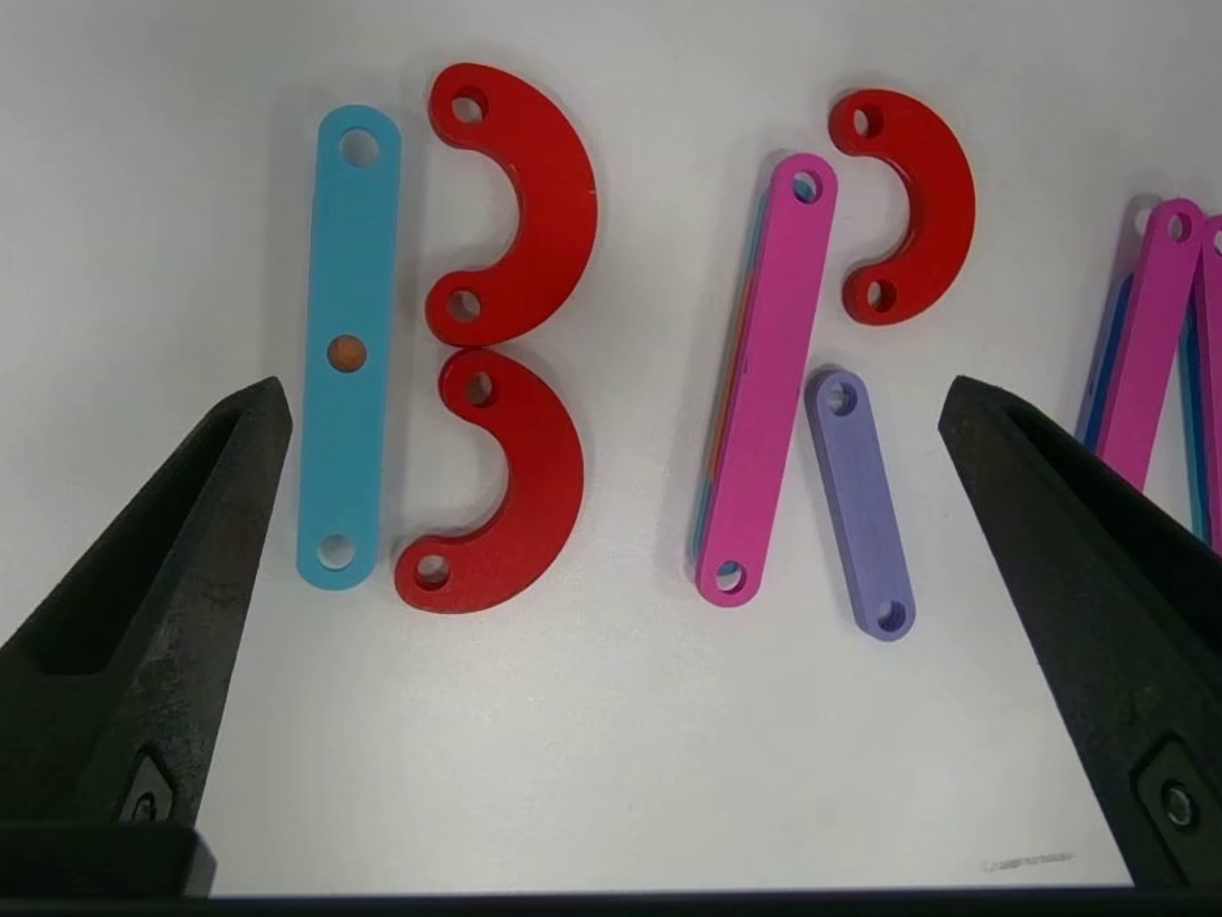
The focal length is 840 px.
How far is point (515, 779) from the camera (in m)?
0.244
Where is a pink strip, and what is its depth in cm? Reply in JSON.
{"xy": [782, 294], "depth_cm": 23.9}
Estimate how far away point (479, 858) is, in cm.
24.3
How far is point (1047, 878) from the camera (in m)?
0.295
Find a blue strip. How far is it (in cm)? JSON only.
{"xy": [353, 213], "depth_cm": 20.6}
